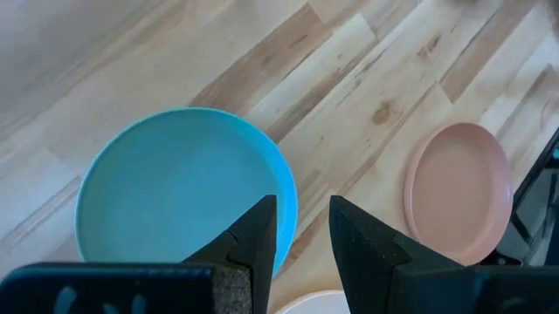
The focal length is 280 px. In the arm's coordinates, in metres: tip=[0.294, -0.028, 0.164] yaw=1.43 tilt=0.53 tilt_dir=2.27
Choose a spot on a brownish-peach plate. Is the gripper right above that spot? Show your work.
Brownish-peach plate: at (458, 181)
Spot straight below the gripper: (226, 185)
Error right in the image ~ 0.317 m
Error up in the image ~ -0.002 m
Image right, in the arm's axes = (cos(yaw), sin(yaw)) = (cos(1.43), sin(1.43)) = (0.140, 0.990)
Image up, in the arm's axes = (-sin(yaw), cos(yaw)) = (-0.990, 0.140)
Move = error right * image right + error up * image up = 0.317 * (0.140, 0.990) + (-0.002) * (-0.990, 0.140) = (0.046, 0.314) m
Goal = tip + move = (0.294, -0.028) + (0.046, 0.314) = (0.340, 0.286) m
Distance to move = sqrt(0.046**2 + 0.314**2) = 0.317 m
Lined up (within 0.02 m)? 0.317 >= 0.02, so no
